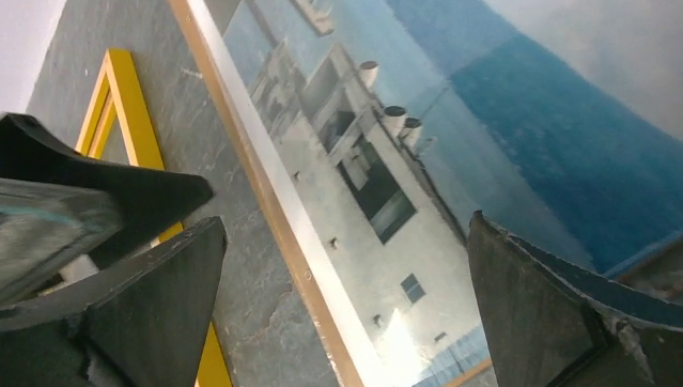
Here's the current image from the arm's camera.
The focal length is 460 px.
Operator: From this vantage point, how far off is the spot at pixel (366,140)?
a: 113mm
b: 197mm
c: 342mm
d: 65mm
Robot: b
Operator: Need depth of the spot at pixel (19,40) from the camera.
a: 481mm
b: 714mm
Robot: b
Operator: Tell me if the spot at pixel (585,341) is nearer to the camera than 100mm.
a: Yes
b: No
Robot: a
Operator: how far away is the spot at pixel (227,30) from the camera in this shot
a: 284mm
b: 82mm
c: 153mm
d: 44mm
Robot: a
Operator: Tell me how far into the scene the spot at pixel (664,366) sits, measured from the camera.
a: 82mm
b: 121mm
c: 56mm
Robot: c
